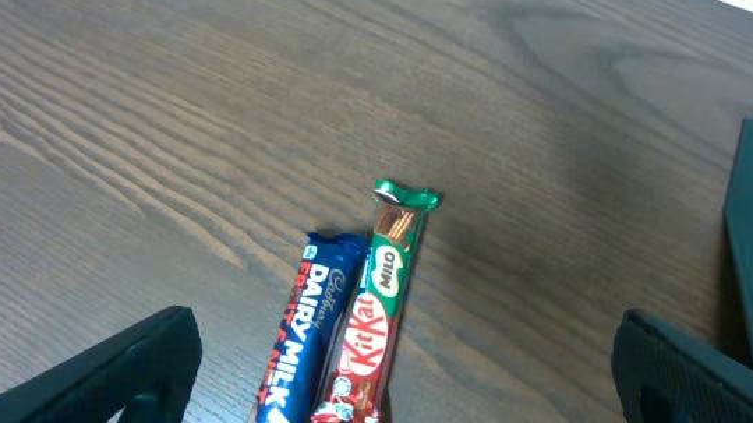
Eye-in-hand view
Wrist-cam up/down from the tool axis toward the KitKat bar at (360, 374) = down
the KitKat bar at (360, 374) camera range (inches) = 9.2
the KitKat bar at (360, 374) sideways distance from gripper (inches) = left: 0.8
